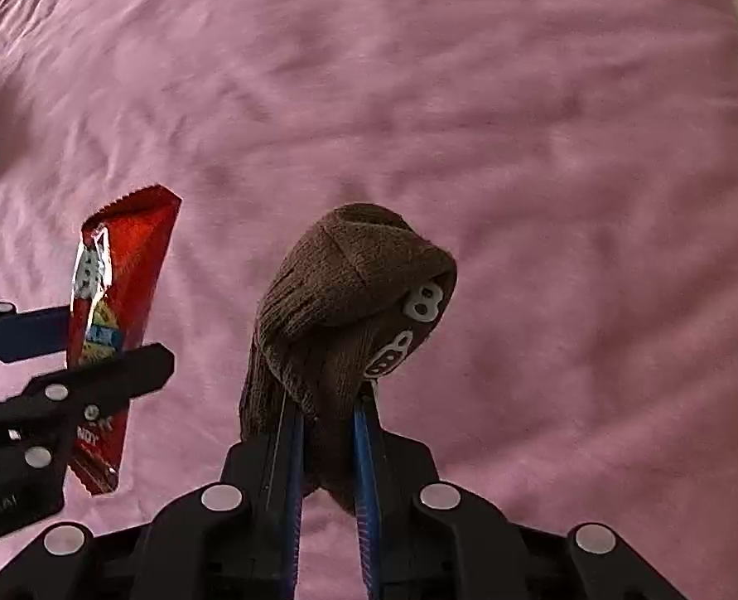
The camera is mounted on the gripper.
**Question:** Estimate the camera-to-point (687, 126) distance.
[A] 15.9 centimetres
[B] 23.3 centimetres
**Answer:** [B] 23.3 centimetres

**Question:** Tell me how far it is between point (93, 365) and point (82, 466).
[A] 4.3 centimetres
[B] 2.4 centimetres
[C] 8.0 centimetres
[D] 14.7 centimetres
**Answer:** [A] 4.3 centimetres

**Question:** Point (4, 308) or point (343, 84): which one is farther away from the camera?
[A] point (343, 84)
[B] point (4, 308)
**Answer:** [A] point (343, 84)

